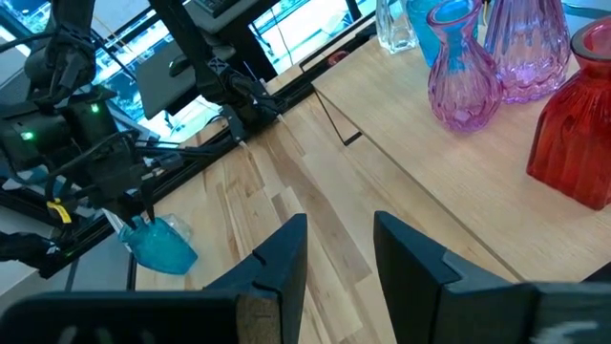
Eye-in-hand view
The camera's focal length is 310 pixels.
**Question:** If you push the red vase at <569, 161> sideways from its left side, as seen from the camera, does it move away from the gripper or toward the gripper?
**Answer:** away from the gripper

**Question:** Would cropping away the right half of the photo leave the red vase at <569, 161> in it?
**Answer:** no

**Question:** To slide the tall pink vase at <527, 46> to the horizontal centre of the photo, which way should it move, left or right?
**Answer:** left

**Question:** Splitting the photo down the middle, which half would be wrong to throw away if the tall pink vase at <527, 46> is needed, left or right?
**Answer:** right

